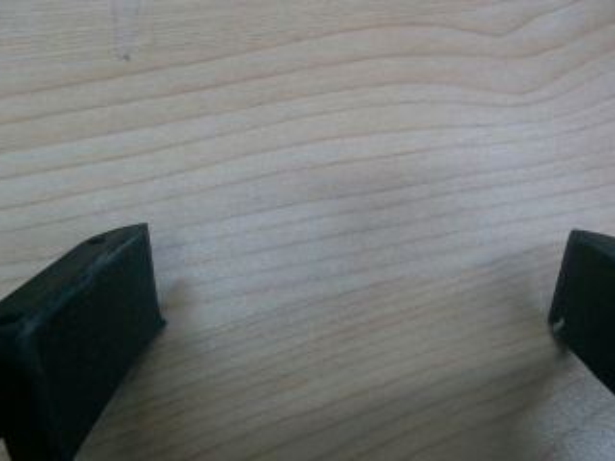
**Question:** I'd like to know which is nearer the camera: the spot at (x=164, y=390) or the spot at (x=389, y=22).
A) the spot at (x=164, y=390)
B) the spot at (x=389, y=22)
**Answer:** A) the spot at (x=164, y=390)

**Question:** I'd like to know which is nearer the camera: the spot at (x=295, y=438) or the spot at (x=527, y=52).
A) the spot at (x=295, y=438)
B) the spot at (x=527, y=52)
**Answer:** A) the spot at (x=295, y=438)

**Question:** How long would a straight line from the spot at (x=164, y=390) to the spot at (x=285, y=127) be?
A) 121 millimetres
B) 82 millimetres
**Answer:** B) 82 millimetres

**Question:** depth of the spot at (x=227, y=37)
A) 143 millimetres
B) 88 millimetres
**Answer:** A) 143 millimetres

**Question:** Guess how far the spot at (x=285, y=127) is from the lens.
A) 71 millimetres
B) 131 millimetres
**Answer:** B) 131 millimetres

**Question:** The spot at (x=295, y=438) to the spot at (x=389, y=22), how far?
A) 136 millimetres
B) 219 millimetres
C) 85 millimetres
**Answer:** A) 136 millimetres

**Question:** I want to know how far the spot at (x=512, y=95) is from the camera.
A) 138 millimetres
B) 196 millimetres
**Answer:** A) 138 millimetres

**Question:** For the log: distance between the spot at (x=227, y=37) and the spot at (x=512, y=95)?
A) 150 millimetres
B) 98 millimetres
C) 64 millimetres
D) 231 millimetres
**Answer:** B) 98 millimetres

